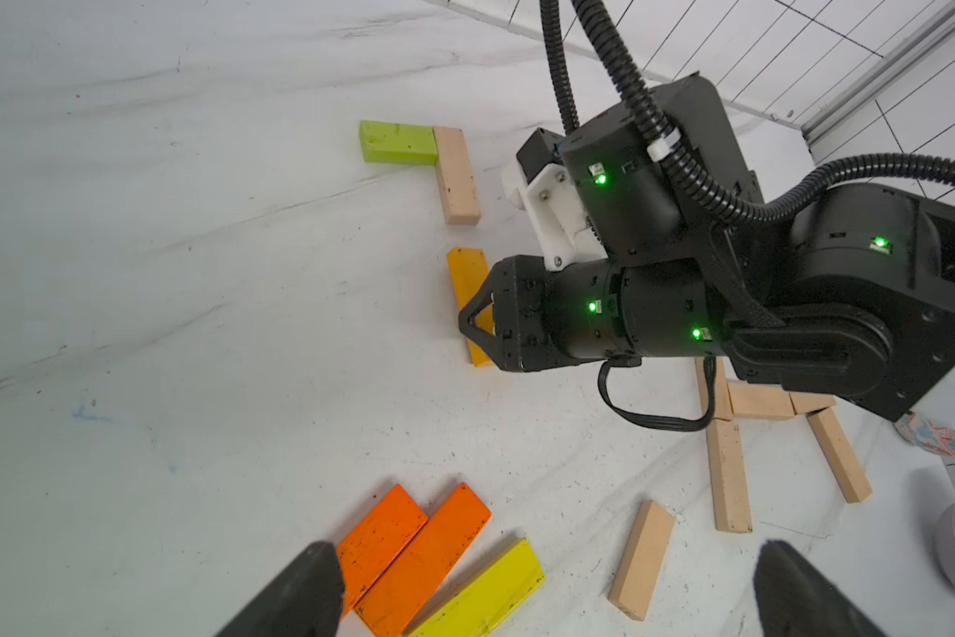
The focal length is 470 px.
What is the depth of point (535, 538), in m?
0.34
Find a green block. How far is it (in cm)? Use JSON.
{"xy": [398, 142], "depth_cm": 39.4}
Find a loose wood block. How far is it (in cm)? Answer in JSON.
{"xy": [642, 557], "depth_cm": 35.1}
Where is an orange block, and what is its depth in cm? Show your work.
Location: (426, 557)
Edges: (405, 549), (444, 580)
Size in the image = sqrt((444 - 405)^2 + (580 - 549)^2) = 50 px
True size ≈ 3.0 cm
Depth = focal length * true size / size in the image = 470 * 3.0 / 50 = 28.2 cm
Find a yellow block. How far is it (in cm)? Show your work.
Location: (471, 606)
Edges: (459, 593), (492, 631)
Size in the image = sqrt((492 - 459)^2 + (631 - 593)^2) = 50 px
True size ≈ 3.0 cm
Depth = focal length * true size / size in the image = 470 * 3.0 / 50 = 28.2 cm
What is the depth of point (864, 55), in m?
0.71
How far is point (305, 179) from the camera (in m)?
0.36
